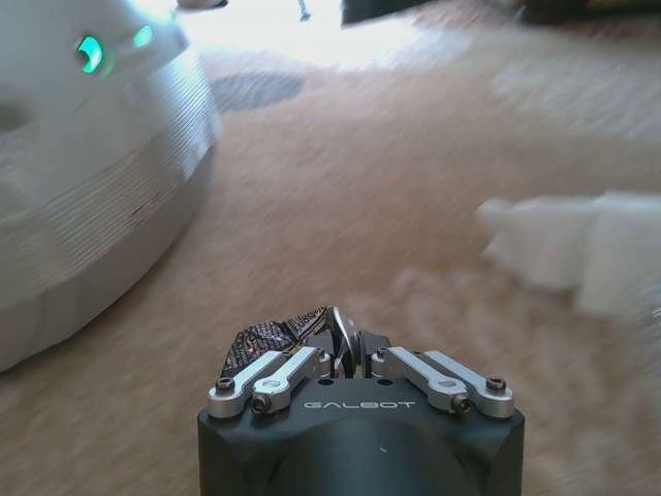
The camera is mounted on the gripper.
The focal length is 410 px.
> Find the distance between the surface at <618, 332> and the camera. (in cm)
roughly 29.9 centimeters
> Is the camera closer to the tissue @ <573, 253> than to the surface at <541, 182>? True or false?
true
> Checking: how far is the tissue @ <573, 253> from the surface at <200, 292> (cm)?
roughly 31.4 centimeters
> Is the surface at <240, 66> at less than 200 centimeters from the camera? True or false?
true
> How much distance separates the camera from the surface at <200, 292> (cm)?
roughly 36.4 centimeters
